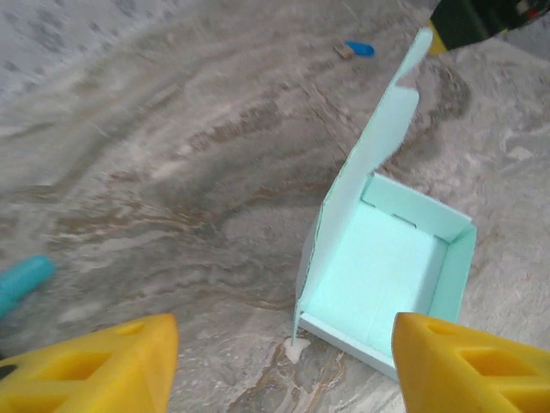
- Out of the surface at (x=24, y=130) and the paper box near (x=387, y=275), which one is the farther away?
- The surface at (x=24, y=130).
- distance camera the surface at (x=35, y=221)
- 31.5 centimeters.
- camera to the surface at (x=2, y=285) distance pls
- 25.6 centimeters.
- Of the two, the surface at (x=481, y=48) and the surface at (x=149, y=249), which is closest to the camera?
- The surface at (x=149, y=249).
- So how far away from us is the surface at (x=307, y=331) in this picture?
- 28.4 centimeters.
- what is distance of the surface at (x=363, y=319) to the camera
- 29.0 centimeters.
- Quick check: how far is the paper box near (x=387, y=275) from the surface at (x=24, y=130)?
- 41.4 centimeters.
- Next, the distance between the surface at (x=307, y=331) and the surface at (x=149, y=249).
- 16.0 centimeters.
